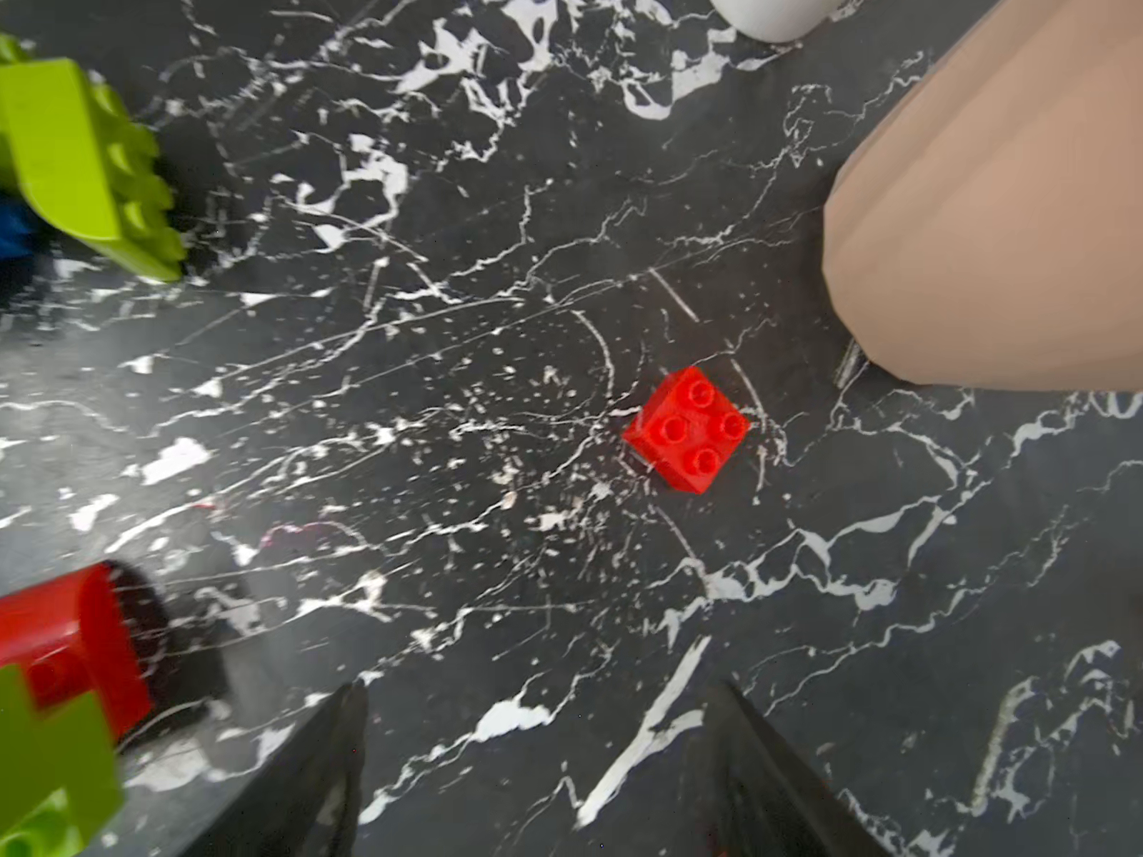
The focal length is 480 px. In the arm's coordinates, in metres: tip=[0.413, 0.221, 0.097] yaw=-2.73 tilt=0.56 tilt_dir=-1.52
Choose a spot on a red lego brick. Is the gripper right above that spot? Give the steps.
Red lego brick: at (689, 430)
Going straight down, the gripper lands at: (492, 596)
Error right in the image ≈ 0.066 m
Error up in the image ≈ 0.056 m
Image right, in the arm's axes = (cos(yaw), sin(yaw)) = (cos(-2.73), sin(-2.73)) = (-0.916, -0.400)
Image up, in the arm's axes = (-sin(yaw), cos(yaw)) = (0.400, -0.916)
Move = error right × image right + error up × image up = 0.066 × (-0.916, -0.400) + 0.056 × (0.400, -0.916) = (-0.038, -0.078) m
Goal = tip + move = (0.413, 0.221) + (-0.038, -0.078) = (0.375, 0.143) m
Distance to move = √((-0.038)² + (-0.078)²) = 0.087 m
Lined up (within 0.02 m)? 0.087 ≥ 0.02, so no
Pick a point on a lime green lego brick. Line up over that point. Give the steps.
Lime green lego brick: at (93, 188)
Going straight down, the gripper lands at: (492, 596)
Error right in the image ≈ -0.113 m
Error up in the image ≈ 0.114 m
Image right, in the arm's axes = (cos(yaw), sin(yaw)) = (cos(-2.73), sin(-2.73)) = (-0.916, -0.400)
Image up, in the arm's axes = (-sin(yaw), cos(yaw)) = (0.400, -0.916)
Move = error right × image right + error up × image up = -0.113 × (-0.916, -0.400) + 0.114 × (0.400, -0.916) = (0.149, -0.059) m
Goal = tip + move = (0.413, 0.221) + (0.149, -0.059) = (0.562, 0.162) m
Distance to move = √(0.149² + (-0.059)²) = 0.160 m
Lined up before moving (within 0.02 m)? 0.160 ≥ 0.02, so no
